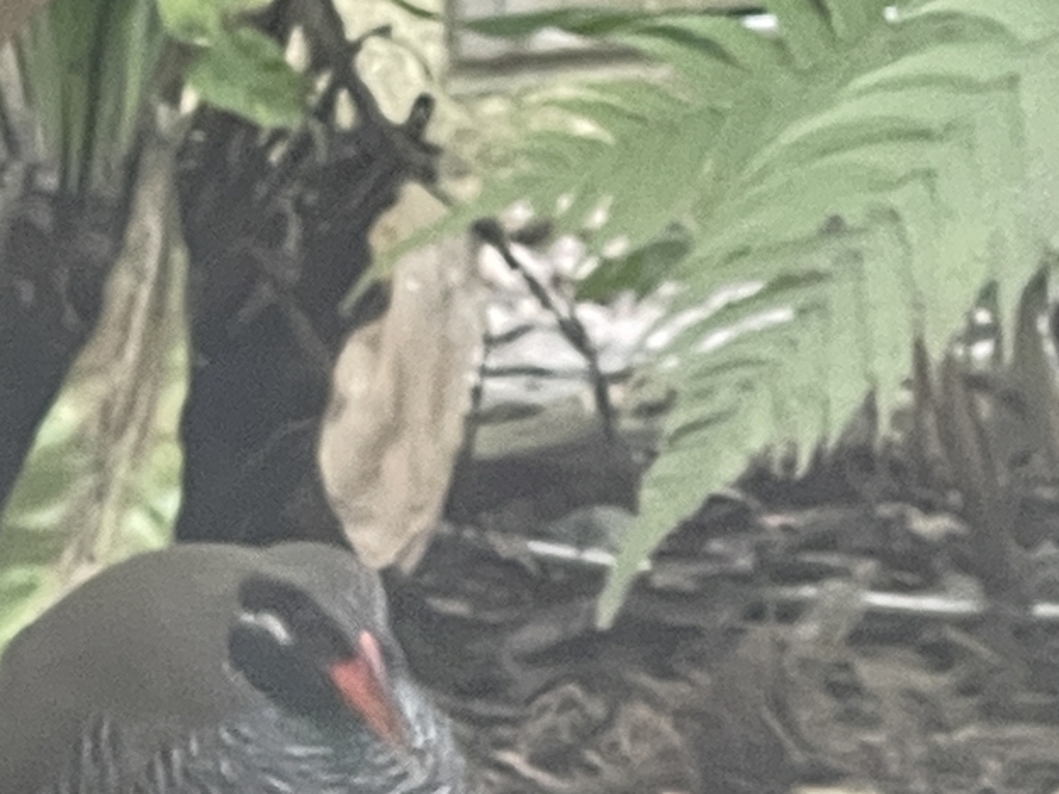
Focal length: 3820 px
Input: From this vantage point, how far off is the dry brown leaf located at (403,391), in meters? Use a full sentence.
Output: The image puts the dry brown leaf located at (403,391) at a depth of 1.44 m.
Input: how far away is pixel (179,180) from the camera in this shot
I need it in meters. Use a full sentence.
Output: From the viewpoint of this photo, pixel (179,180) is 1.44 m away.
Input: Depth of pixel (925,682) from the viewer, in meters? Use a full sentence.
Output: The distance from the camera to pixel (925,682) is 1.50 m.
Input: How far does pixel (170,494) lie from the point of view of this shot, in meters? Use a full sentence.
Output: The depth of pixel (170,494) is 1.42 m.
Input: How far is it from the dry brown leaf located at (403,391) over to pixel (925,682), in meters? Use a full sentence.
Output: The direct distance between the dry brown leaf located at (403,391) and pixel (925,682) works out to 0.24 m.
